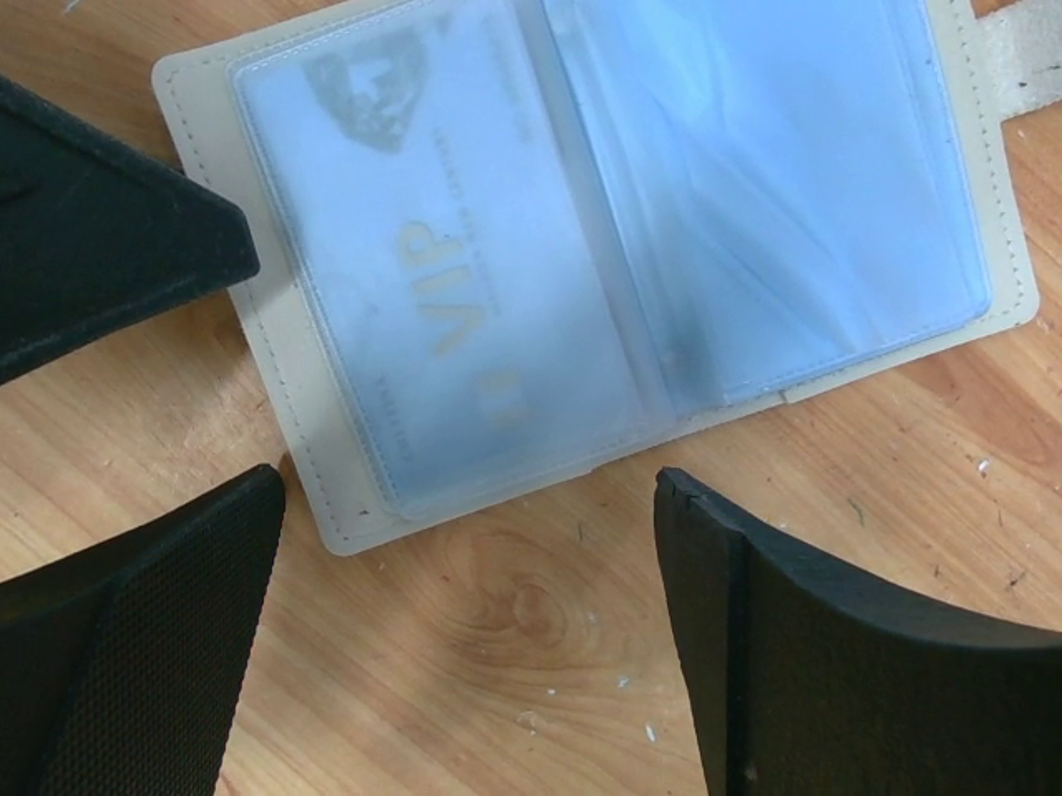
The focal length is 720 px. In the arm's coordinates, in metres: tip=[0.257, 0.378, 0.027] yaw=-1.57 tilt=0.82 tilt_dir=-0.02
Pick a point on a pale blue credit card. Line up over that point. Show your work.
Pale blue credit card: at (402, 133)
Spot straight below the gripper: (467, 487)
Gap right in the image ≈ -0.012 m
Gap up in the image ≈ 0.070 m
Image right, in the arm's axes = (cos(yaw), sin(yaw)) = (cos(-1.57), sin(-1.57)) = (0.001, -1.000)
Image up, in the arm's axes = (-sin(yaw), cos(yaw)) = (1.000, 0.001)
Move = gap right × image right + gap up × image up = -0.012 × (0.001, -1.000) + 0.070 × (1.000, 0.001) = (0.070, 0.012) m
Goal = tip + move = (0.257, 0.378) + (0.070, 0.012) = (0.327, 0.390) m
Length of the move = √(0.070² + 0.012²) = 0.071 m
Lined up already (within 0.02 m)? 0.071 ≥ 0.02, so no
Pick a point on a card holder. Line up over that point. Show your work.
Card holder: at (628, 214)
Spot straight below the gripper: (467, 487)
Gap right in the image ≈ 0.032 m
Gap up in the image ≈ 0.055 m
Image right, in the arm's axes = (cos(yaw), sin(yaw)) = (cos(-1.57), sin(-1.57)) = (0.001, -1.000)
Image up, in the arm's axes = (-sin(yaw), cos(yaw)) = (1.000, 0.001)
Move = gap right × image right + gap up × image up = 0.032 × (0.001, -1.000) + 0.055 × (1.000, 0.001) = (0.055, -0.032) m
Goal = tip + move = (0.257, 0.378) + (0.055, -0.032) = (0.312, 0.346) m
Length of the move = √(0.055² + (-0.032)²) = 0.064 m
Lined up already (within 0.02 m)? 0.064 ≥ 0.02, so no
